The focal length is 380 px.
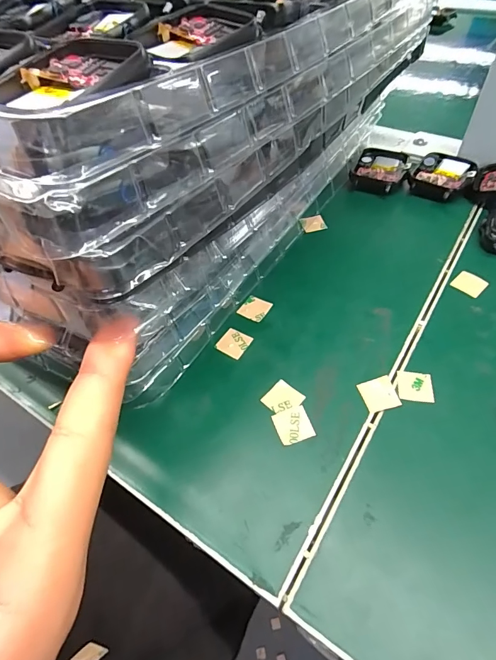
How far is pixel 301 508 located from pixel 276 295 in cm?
11.4

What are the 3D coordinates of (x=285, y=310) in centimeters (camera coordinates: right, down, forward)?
(2.1, -1.1, 21.3)

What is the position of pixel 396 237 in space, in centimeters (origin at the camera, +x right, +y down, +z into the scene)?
(9.8, -6.1, 25.1)

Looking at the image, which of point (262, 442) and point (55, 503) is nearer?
point (55, 503)

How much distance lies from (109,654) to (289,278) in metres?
0.249

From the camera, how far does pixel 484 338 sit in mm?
194

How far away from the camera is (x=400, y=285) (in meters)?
0.222

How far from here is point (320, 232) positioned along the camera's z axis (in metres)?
0.256

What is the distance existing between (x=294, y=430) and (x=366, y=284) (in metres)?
0.103

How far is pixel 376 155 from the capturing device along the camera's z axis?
29.3cm

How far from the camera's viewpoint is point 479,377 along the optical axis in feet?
0.595

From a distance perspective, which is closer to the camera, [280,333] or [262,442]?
[262,442]

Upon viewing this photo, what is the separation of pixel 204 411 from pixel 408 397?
0.095 meters

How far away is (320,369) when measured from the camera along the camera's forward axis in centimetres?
18.8

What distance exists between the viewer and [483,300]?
21.0 centimetres

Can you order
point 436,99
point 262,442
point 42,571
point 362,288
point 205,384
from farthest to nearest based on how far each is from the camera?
point 436,99
point 362,288
point 205,384
point 262,442
point 42,571

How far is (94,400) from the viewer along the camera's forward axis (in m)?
0.116

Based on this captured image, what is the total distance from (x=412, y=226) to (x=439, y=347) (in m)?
0.102

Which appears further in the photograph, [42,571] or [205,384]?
[205,384]

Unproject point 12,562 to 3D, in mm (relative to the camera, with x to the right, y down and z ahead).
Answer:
(-59, 59, 96)

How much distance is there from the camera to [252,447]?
0.169m

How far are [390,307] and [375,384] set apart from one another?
0.168ft

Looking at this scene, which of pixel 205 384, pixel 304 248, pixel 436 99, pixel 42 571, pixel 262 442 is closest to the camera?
pixel 42 571
